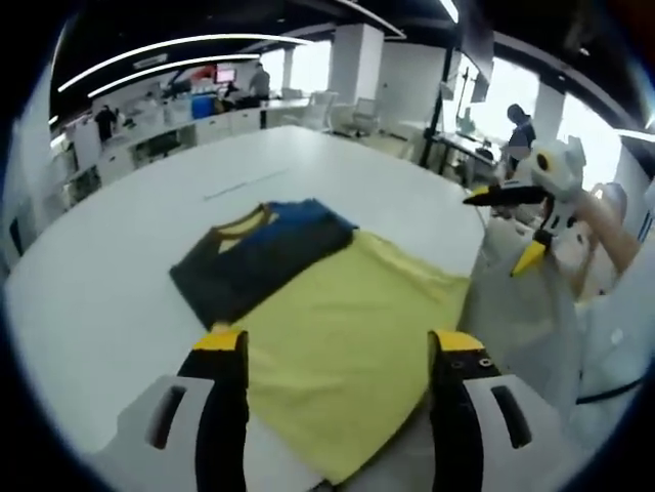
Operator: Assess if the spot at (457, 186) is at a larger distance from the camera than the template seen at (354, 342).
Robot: yep
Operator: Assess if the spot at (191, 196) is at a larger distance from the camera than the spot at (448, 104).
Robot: nope
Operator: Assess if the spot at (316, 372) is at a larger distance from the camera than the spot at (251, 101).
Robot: nope
